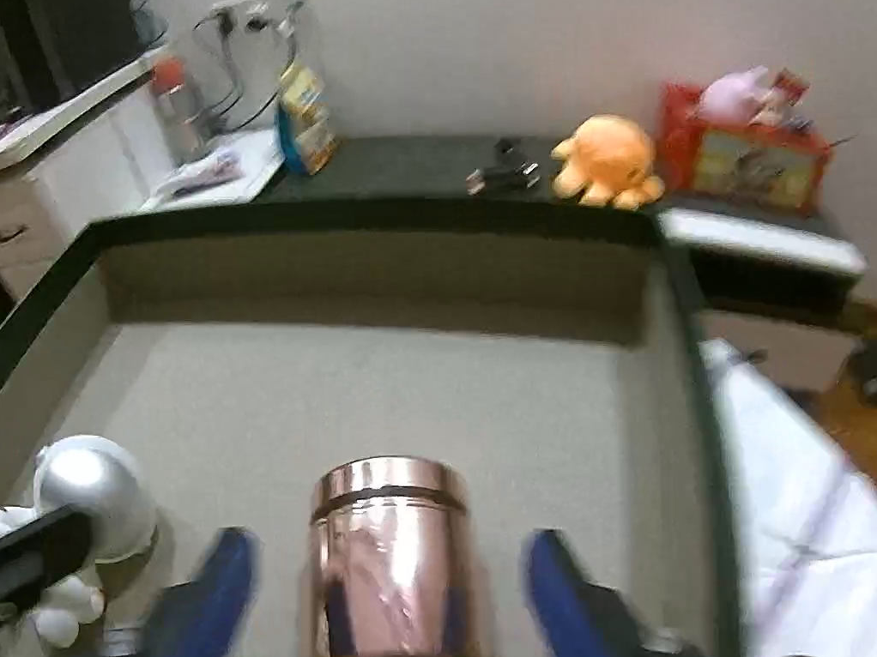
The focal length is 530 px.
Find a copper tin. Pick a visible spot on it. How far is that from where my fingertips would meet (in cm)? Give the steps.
Where the fingertips would meet: at (390, 552), depth ≈ 12.9 cm
Copper tin: at (390, 572), depth ≈ 11.8 cm
Forward = object depth - fingertip depth = 11.8 - 12.9 = -1.1 cm
Right of the fingertips ≈ 0.0 cm
Down from the fingertips ≈ 0.2 cm
Straight-line distance = √(forward² + right² + down²) = √((-1.1)² + 0.0² + 0.2²) = 1.1 cm
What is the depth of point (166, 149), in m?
1.04
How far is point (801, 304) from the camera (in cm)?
73.8
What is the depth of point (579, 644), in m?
0.08
